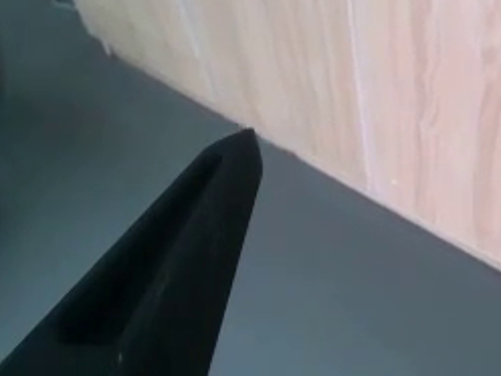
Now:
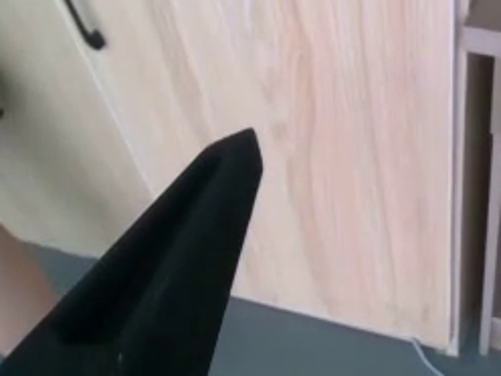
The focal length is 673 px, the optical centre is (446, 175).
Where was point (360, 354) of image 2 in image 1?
[493, 291]
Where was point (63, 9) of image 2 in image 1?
out of view
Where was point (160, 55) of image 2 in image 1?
out of view
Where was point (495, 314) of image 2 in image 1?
out of view
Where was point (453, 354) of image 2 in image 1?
out of view
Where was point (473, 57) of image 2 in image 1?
out of view
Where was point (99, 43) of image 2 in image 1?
out of view
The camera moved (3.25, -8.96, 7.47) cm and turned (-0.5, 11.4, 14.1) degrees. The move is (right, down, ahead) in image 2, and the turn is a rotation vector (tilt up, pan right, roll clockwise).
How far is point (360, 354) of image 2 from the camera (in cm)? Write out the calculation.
Same point in image 1: (493, 291)
Lens distortion: small
Corrected for the turn = (493, 291) rotated by (0.5, -11.4, -14.1) degrees = (386, 287)
Shift in y = 287 - 354 = -67 px
Pixels from centre = 287 - 175 = 112 px
Depth = (focal length * move down - pixels from centre * move ahead) / shift = (673 * (-8.96) - 112 * 7.47) / (-67) = (-6030.08 - 836.64) / (-67) = -6866.72 / (-67) = 102.5 cm
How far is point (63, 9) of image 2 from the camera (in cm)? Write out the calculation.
Same point in image 1: out of view, so can't triangulate
Depth ~ 65.6 cm
